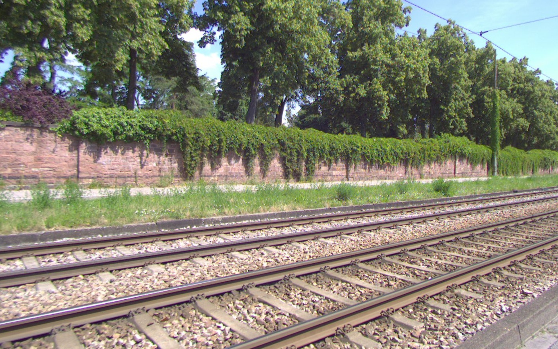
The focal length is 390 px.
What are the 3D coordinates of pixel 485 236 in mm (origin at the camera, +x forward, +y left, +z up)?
(7979, -4266, -1237)

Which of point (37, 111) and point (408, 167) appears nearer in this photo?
point (37, 111)

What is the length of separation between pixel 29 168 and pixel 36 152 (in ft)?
1.80

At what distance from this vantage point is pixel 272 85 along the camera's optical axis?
70.6 ft

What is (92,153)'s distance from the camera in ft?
46.0

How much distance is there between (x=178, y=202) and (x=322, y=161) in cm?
1354

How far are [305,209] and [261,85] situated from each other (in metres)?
12.5

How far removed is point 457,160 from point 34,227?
109ft

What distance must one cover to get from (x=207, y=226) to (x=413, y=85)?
2765 cm

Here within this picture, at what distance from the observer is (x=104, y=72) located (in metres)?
17.5

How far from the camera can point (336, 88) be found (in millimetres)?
28045

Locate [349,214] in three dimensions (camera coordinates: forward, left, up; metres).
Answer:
(10.37, -1.89, -1.03)

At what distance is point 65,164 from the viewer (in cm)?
1357

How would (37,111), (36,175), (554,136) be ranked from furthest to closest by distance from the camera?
(554,136)
(37,111)
(36,175)

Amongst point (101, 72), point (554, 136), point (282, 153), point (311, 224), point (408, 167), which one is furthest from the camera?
point (554, 136)

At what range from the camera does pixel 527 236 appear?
27.0 feet

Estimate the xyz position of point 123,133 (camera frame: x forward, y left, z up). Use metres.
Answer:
(14.60, 5.82, 1.49)

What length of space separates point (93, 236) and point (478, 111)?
48.5m

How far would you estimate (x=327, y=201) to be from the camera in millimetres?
11810

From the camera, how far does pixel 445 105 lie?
37.7m

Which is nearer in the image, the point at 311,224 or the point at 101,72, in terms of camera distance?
the point at 311,224

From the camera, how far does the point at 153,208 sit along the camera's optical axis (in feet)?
28.4

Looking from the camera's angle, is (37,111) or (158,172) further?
(158,172)
